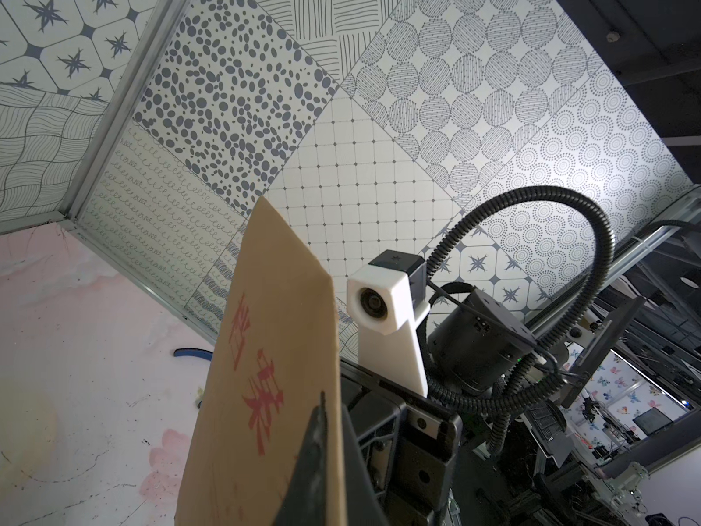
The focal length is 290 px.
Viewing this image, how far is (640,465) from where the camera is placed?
2.268 meters

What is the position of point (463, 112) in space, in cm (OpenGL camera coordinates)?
(22.1, 27.9, -59.8)

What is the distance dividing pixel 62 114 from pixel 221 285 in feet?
1.434

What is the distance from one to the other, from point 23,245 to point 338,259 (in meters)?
0.620

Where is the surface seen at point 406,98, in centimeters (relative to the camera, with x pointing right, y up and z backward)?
(10.8, 30.6, -58.9)

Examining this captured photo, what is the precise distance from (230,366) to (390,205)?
0.559 m

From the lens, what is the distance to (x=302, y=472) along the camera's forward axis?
2.69 inches

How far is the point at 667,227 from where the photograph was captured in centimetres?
65.3

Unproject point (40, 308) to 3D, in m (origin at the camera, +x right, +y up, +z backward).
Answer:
(-0.533, -0.074, -0.470)

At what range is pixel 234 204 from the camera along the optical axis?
0.667m

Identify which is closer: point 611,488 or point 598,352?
point 598,352

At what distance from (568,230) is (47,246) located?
3.577 feet

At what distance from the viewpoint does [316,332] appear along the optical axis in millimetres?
97

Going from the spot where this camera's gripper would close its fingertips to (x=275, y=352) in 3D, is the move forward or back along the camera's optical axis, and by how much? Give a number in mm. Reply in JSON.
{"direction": "forward", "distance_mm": 20}

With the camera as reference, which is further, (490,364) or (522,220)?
(522,220)

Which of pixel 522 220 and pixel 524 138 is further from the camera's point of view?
pixel 522 220

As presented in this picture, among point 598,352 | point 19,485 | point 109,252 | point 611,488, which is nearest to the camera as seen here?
point 19,485

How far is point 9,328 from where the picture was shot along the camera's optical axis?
42.0cm

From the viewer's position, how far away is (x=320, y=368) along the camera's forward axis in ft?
0.296

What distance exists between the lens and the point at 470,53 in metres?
0.565

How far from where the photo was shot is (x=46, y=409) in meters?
0.393

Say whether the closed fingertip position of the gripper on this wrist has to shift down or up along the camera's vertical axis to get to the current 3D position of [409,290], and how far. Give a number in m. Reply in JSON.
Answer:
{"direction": "up", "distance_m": 0.033}

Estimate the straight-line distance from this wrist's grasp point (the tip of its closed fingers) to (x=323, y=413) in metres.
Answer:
0.011

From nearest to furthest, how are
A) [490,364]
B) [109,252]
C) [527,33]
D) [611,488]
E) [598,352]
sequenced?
1. [490,364]
2. [527,33]
3. [598,352]
4. [109,252]
5. [611,488]

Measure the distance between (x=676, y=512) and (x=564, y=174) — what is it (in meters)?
3.278

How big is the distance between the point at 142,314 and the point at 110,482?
0.303m

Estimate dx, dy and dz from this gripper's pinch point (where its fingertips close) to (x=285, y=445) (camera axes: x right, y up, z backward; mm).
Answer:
(-15, -8, -2)
